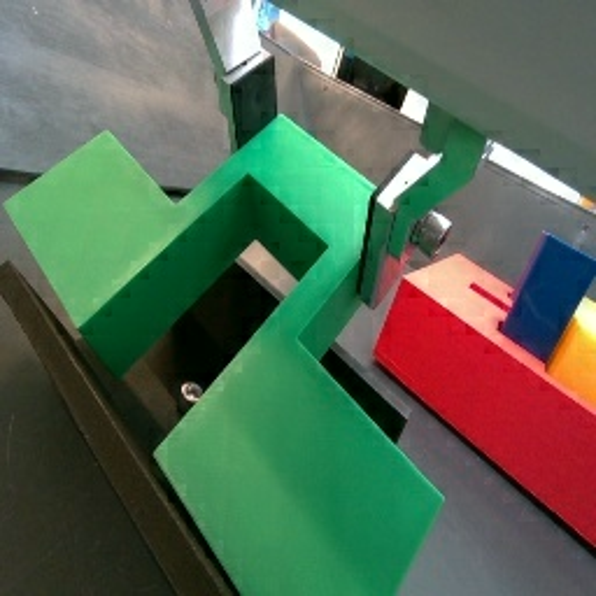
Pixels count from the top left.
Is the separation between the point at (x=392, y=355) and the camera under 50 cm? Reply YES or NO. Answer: YES
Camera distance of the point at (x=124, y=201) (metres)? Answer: Around 0.140 m
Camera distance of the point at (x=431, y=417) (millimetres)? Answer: Around 243 mm
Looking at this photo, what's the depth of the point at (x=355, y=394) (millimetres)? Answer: Around 137 mm
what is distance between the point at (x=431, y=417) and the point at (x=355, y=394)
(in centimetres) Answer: Around 13.1 cm
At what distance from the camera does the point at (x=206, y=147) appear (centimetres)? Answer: Around 39.3 cm
